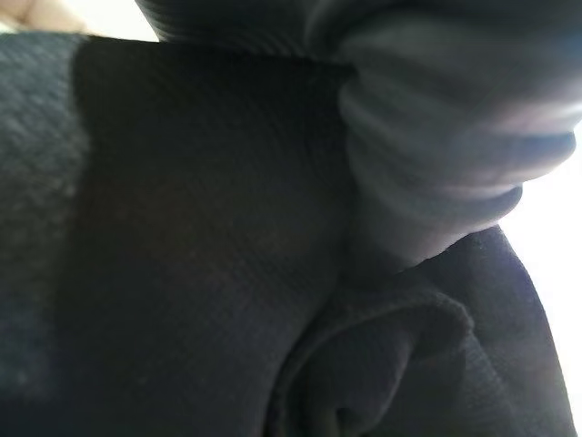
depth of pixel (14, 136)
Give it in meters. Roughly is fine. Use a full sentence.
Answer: Pixel (14, 136) is at a depth of 0.07 m.
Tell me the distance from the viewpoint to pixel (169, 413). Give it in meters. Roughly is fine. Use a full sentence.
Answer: The distance between the lens and pixel (169, 413) is 0.07 m.
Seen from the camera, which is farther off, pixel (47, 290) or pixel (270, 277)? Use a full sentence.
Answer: Between pixel (47, 290) and pixel (270, 277), the greater distance from the camera belongs to pixel (270, 277).
